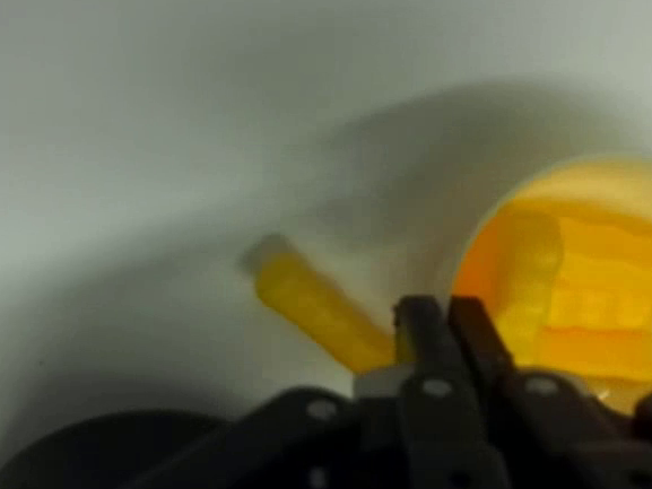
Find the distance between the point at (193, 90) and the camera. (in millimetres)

Roughly 181 mm

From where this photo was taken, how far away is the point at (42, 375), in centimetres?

Roughly 20.9 cm

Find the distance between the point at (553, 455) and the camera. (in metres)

Roughly 0.110 m

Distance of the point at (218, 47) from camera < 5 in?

Nope

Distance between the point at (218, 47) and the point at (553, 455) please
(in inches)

Roughly 4.3 in

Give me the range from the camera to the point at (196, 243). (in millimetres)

Roughly 198 mm

